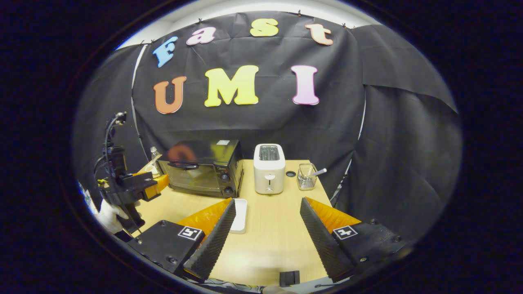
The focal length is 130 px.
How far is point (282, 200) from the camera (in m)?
0.483
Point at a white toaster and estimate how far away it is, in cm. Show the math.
Pixel: (269, 158)
Edges: (253, 169), (284, 169)
Span in pixels = 284 - 253 = 31 px
Actual span ≈ 11.0 cm
Depth = focal length · actual span / span in pixels = 130 · 11.0 / 31 = 46.1 cm
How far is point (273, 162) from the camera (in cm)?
47.9
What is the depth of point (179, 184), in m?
0.466
